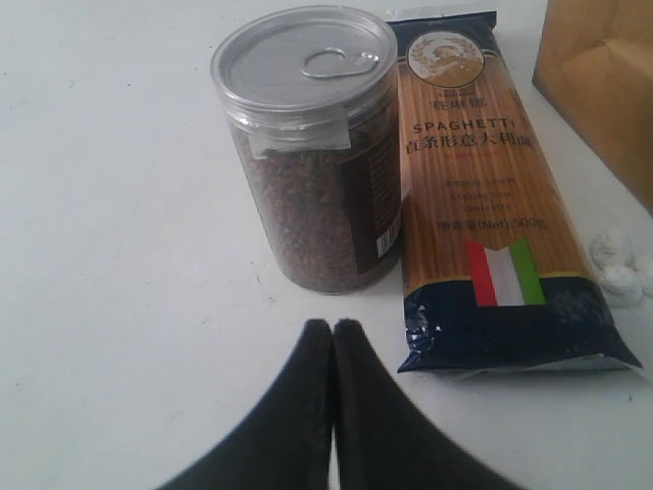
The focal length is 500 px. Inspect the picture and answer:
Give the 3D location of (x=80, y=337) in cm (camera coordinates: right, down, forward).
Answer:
(-12.8, 6.0, 26.5)

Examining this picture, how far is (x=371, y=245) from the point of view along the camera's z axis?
0.793 ft

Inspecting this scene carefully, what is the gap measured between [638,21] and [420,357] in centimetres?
19.0

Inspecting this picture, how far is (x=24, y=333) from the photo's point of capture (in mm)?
272

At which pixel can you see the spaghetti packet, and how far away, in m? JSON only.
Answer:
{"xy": [481, 184], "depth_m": 0.265}

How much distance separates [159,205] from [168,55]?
0.195 metres

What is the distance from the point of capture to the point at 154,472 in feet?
0.706

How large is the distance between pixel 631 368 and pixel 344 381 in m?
0.174

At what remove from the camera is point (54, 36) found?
20.19 inches

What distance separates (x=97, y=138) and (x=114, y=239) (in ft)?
0.373

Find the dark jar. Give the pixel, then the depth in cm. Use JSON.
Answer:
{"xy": [311, 174], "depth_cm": 19.9}

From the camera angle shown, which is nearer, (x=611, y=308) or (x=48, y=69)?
(x=611, y=308)

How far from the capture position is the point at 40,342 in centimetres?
26.7

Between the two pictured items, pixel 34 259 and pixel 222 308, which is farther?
pixel 34 259

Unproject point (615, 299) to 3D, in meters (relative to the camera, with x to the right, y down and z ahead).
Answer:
(0.134, 0.036, 0.235)

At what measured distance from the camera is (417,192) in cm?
26.9

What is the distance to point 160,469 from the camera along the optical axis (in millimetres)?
216

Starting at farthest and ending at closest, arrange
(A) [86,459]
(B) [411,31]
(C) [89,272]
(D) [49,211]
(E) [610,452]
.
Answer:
(B) [411,31]
(D) [49,211]
(C) [89,272]
(A) [86,459]
(E) [610,452]

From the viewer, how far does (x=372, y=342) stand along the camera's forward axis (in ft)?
0.795
